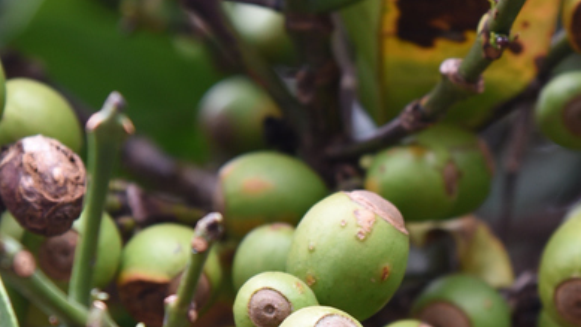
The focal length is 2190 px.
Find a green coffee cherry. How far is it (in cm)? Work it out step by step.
Pixel: (351, 251)
Endpoints: (351, 190), (351, 314)
Apparent size = 314 - 190 = 124 px
Physical size ~ 1.7 cm
Depth = focal length * physical size / apparent size = 2190 * 1.7 / 124 = 30.0 cm
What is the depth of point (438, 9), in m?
0.35
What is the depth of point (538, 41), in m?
0.36
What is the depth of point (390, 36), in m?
0.36
